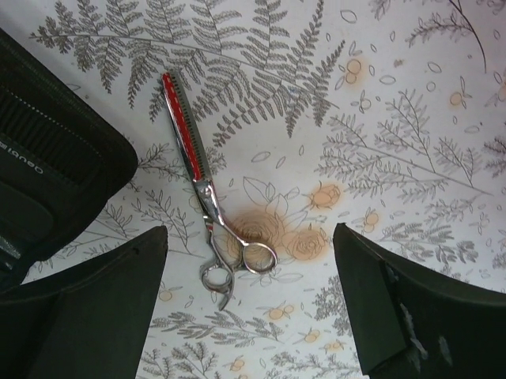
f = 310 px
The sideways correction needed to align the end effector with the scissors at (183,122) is four centimetres to the left.
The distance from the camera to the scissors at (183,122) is seventeen centimetres.
